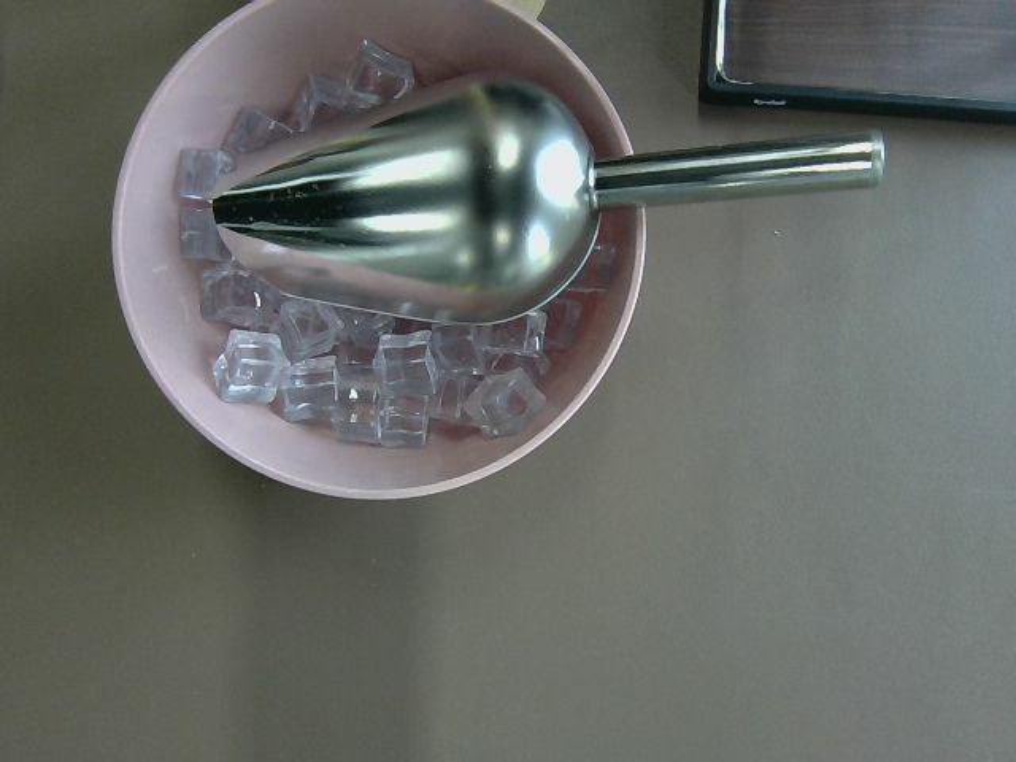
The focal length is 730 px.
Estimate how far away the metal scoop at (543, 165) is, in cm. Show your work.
Actual size ≈ 7.2 cm
Opposite edges: (512, 79), (581, 267)
Apparent size = sqrt((581 - 512)^2 + (267 - 79)^2) = 200 px
Depth = focal length * actual size / apparent size = 730 * 7.2 / 200 = 26.3 cm
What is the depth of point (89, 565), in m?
0.369
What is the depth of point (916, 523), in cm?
36.9
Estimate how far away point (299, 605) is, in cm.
36.8
